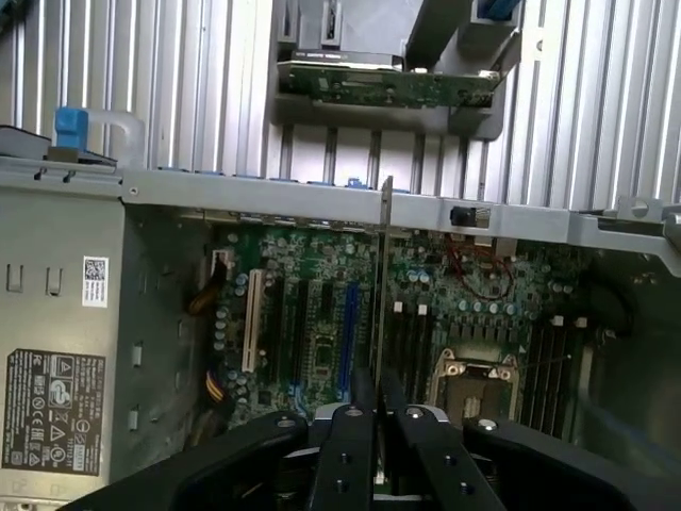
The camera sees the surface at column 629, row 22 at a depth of 369 millimeters.
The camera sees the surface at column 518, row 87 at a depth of 371 millimeters.
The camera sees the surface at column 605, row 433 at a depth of 332 millimeters.
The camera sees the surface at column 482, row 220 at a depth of 208 millimeters.
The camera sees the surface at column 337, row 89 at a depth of 324 millimeters.
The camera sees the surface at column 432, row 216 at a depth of 207 millimeters.
